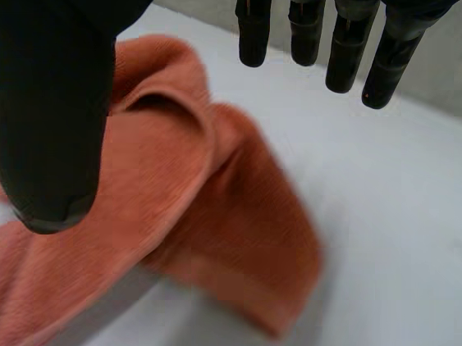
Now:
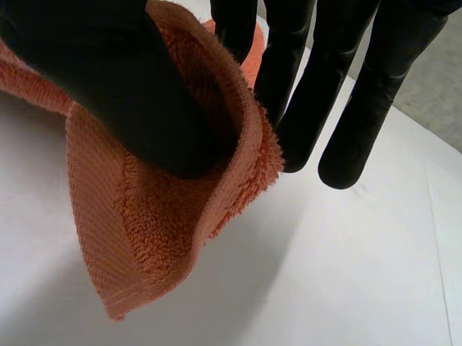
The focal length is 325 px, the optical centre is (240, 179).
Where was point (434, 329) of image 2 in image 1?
out of view
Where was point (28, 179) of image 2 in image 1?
[157, 344]
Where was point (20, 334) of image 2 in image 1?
out of view
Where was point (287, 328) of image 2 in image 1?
out of view
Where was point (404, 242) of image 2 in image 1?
out of view
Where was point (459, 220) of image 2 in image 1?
out of view
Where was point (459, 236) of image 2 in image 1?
out of view
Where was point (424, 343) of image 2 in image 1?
out of view
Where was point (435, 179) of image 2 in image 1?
out of view
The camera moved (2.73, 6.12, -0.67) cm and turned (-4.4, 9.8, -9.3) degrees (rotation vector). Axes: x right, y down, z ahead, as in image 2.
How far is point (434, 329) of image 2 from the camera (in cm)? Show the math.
Same point in image 1: out of view, so can't triangulate
Depth by eye ≈ 22.7 cm
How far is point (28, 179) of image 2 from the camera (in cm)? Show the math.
Same point in image 1: (157, 344)
Lens distortion: small
Corrected for the turn = (157, 344) rotated by (4.4, -9.8, 9.3) degrees = (74, 303)
Parallax in y = 303 - 179 = 124 px
Pixels from centre = 303 - 179 = 124 px
Depth = (focal length × move down - pixels from centre × move ahead) / parallax = (325 × 6.12 - 124 × (-0.67)) / 124 = (1989 - (-83.08)) / 124 = 2072.08 / 124 = 16.7 cm
